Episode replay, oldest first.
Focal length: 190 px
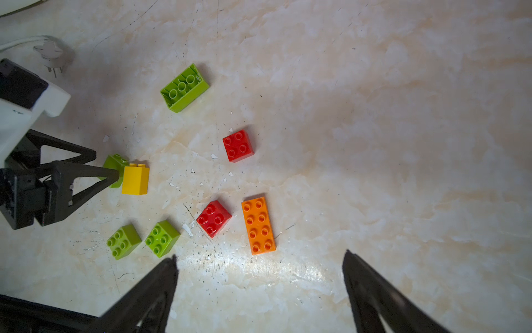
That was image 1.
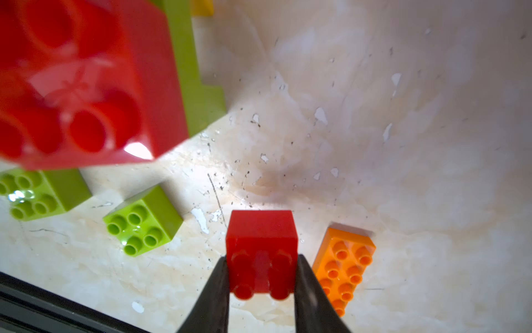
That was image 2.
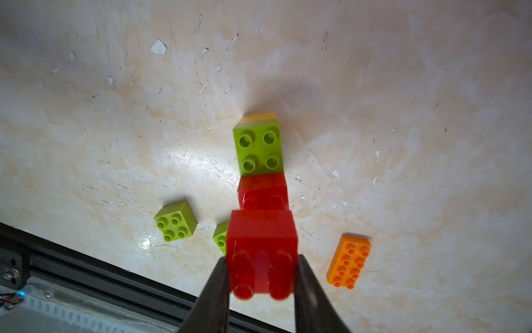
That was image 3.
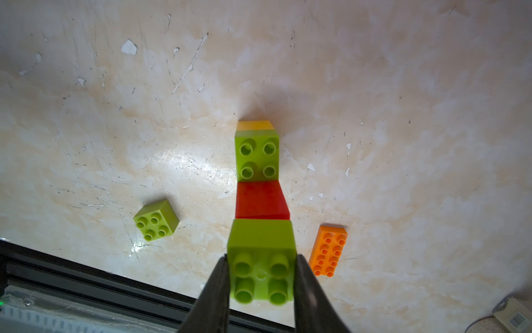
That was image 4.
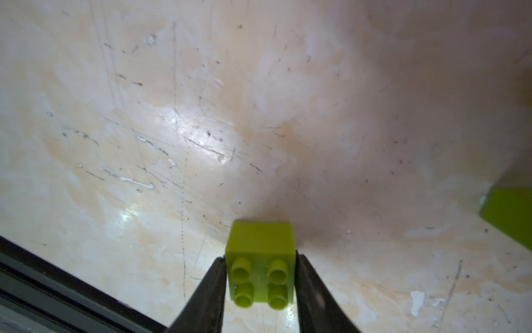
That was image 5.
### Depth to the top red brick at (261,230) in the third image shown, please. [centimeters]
8.3

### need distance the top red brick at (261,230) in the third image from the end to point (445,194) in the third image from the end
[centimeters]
22.7

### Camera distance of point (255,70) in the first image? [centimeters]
27.1

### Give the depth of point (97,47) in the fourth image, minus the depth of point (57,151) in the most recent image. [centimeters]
6.6

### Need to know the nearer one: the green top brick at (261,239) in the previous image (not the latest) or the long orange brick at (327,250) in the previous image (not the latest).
green top brick

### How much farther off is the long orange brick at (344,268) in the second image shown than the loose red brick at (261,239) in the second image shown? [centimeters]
5.4

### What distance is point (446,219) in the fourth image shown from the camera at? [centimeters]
22.9

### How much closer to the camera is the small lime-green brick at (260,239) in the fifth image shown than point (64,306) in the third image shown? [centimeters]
18.1

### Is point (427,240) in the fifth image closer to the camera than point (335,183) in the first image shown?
yes

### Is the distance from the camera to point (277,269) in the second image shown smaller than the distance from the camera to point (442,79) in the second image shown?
yes

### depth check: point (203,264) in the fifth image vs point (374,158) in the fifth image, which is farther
point (203,264) in the fifth image

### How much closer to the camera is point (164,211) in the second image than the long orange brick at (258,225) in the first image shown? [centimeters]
11.6

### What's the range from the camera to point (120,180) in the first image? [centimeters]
29.6

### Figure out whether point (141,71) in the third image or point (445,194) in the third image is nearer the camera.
point (141,71) in the third image

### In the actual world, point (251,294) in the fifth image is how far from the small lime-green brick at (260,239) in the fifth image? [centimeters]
2.4

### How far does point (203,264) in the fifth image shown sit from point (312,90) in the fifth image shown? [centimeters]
10.9

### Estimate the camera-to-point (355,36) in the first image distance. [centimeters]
24.6

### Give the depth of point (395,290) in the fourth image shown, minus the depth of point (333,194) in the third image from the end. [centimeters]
6.7

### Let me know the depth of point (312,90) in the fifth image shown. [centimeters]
7.6

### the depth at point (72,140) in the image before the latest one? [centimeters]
18.8

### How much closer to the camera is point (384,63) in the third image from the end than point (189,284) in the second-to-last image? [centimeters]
9.7

